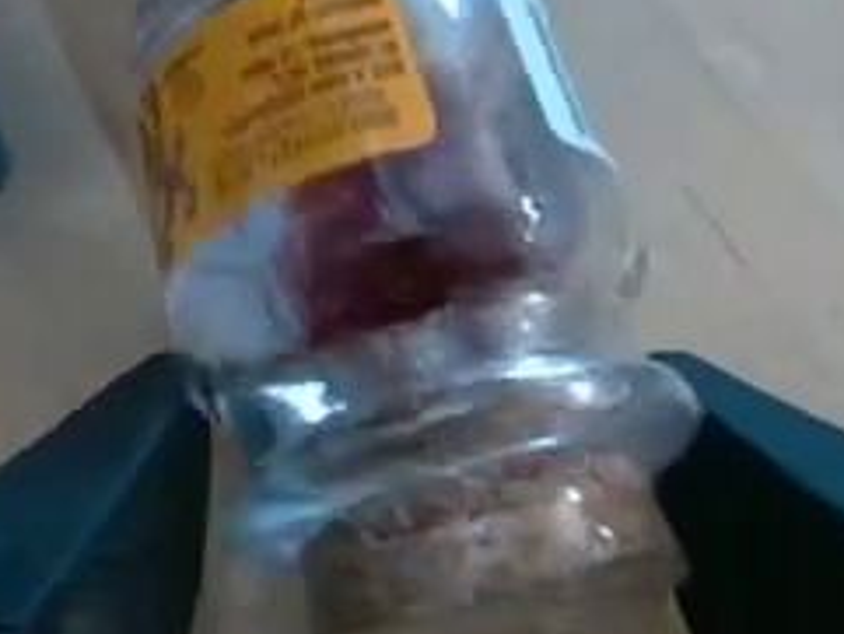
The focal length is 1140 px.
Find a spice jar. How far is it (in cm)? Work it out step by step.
Pixel: (379, 169)
Endpoints: (180, 339), (622, 204)
Apparent size = sqrt((622 - 180)^2 + (339 - 204)^2) = 462 px
True size: about 3.8 cm
Distance from the camera = focal length * true size / apparent size = 1140 * 3.8 / 462 = 9.4 cm
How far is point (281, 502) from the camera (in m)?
0.084
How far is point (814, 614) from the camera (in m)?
0.076
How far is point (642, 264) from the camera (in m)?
0.126
